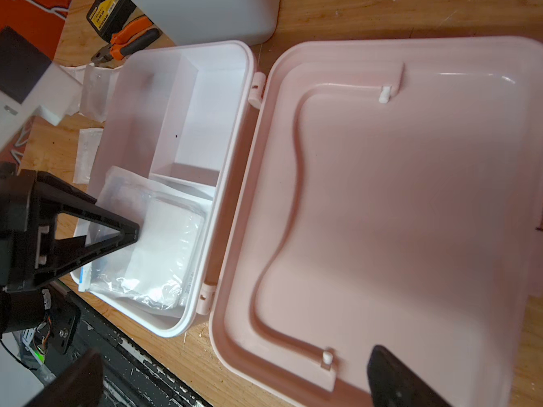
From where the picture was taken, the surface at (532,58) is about 173 mm away.
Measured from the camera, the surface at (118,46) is 463 mm away.
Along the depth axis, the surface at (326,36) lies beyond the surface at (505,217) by 162 mm.
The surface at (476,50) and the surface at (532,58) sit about 27 mm from each other.
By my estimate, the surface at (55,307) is 419 mm from the camera.
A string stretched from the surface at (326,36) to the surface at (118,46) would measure 373 mm.
